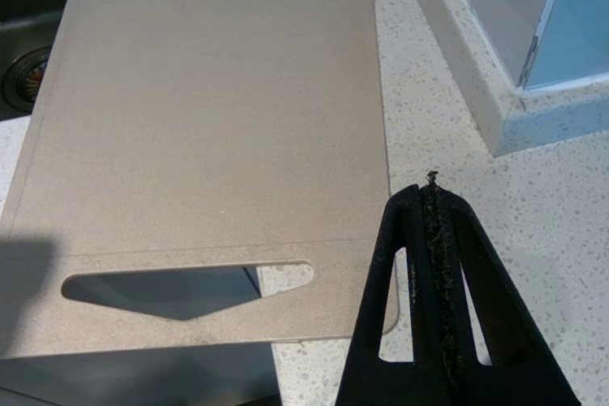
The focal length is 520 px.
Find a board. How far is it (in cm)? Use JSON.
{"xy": [205, 131], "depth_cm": 34.8}
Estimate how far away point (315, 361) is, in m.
0.289
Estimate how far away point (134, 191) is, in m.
0.330
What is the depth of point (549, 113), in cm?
31.9
